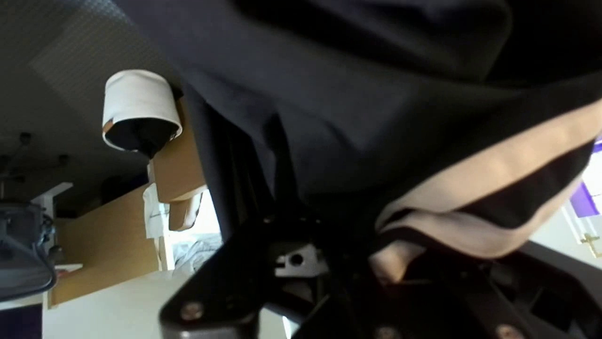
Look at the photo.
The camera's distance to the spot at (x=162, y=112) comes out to 1.87 m.
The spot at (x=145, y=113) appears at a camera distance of 1.82 m.
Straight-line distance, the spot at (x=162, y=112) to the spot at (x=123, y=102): 0.19 m.
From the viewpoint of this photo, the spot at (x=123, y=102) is 1.82 m away.
